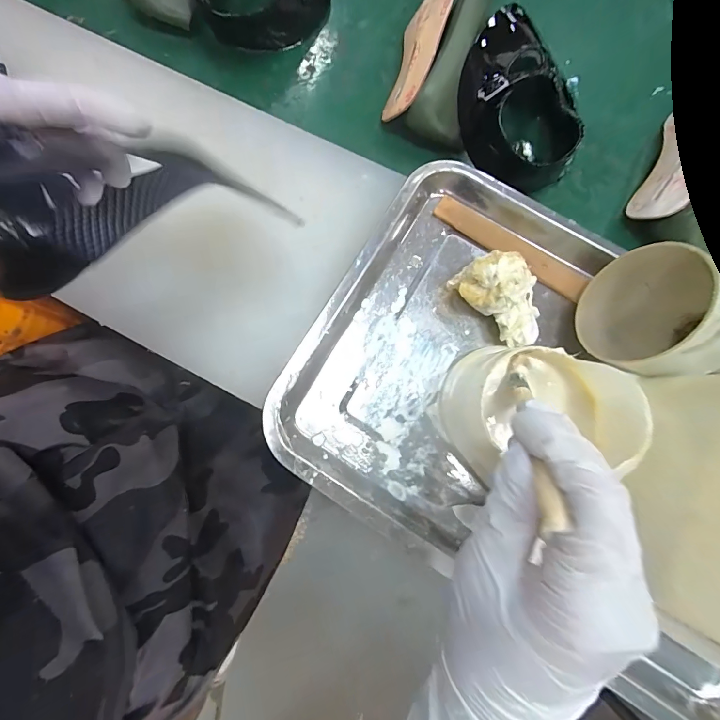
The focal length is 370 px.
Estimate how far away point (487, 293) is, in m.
0.28
